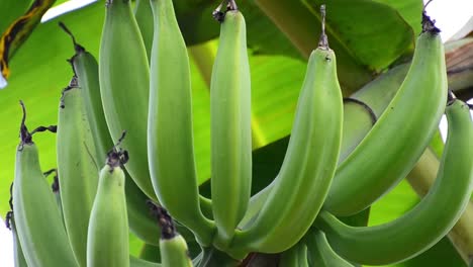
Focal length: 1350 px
As far as I can tell, the curved banana at pixel [301, 162] is 45.3 in from the camera.
As far as I can tell, the ridged banana skin at pixel [230, 127] is 46.1 in from the camera.
As far as I can tell, the spot at [468, 88] is 57.0 in from the camera.
As far as I can tell, the spot at [309, 173] is 45.2 in from the camera.
As far as I can tell, the spot at [417, 120] is 47.4 in from the camera.
